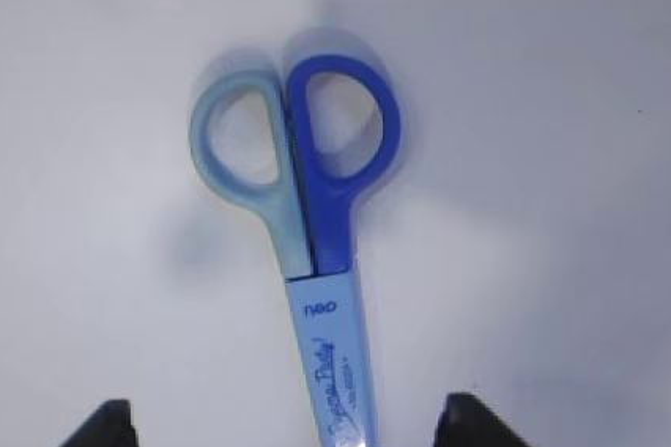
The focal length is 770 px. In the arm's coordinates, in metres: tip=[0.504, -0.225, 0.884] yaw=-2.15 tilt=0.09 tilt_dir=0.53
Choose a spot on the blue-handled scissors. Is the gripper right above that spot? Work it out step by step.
Blue-handled scissors: at (315, 246)
Spot straight below the gripper: (301, 230)
Gap right in the picture: about 0.004 m
Gap up in the picture: about -0.004 m
Picture right, in the arm's axes = (cos(yaw), sin(yaw)) = (cos(-2.15), sin(-2.15)) = (-0.547, -0.837)
Picture up, in the arm's axes = (-sin(yaw), cos(yaw)) = (0.837, -0.547)
Move = gap right * picture right + gap up * picture up = 0.004 * (-0.547, -0.837) + (-0.004) * (0.837, -0.547) = (-0.006, -0.001) m
Target = tip + move = (0.504, -0.225) + (-0.006, -0.001) = (0.498, -0.226) m
Distance to move = sqrt((-0.006)^2 + (-0.001)^2) = 0.006 m
Lined up (within 0.02 m)? 0.006 < 0.02, so yes
